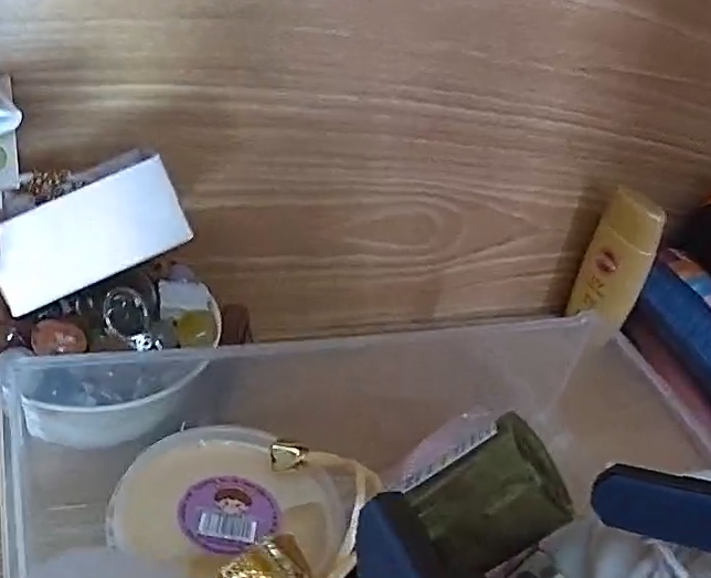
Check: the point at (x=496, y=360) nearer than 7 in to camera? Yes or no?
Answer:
No.
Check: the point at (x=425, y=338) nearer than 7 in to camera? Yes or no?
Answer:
No.
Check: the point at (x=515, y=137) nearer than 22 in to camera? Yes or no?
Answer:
Yes.
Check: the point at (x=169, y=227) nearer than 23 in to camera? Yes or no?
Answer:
Yes.
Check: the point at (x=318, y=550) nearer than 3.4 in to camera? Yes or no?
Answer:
No.
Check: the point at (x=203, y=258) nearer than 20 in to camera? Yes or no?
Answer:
Yes.
